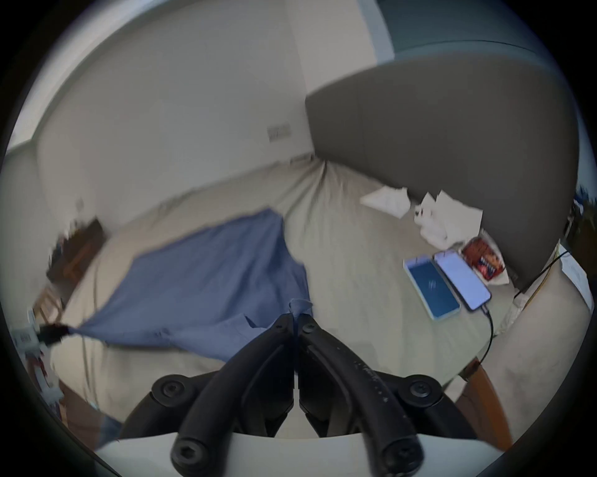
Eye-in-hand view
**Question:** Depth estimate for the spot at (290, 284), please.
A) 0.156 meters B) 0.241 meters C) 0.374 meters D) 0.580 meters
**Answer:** C)

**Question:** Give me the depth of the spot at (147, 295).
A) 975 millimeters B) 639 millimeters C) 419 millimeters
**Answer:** C)

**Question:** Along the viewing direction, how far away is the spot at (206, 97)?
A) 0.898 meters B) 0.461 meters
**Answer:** A)

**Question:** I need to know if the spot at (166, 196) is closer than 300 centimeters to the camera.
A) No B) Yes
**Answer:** B)

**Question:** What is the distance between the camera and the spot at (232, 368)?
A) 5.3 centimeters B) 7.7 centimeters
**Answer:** A)

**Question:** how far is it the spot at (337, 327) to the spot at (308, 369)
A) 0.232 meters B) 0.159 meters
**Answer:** A)

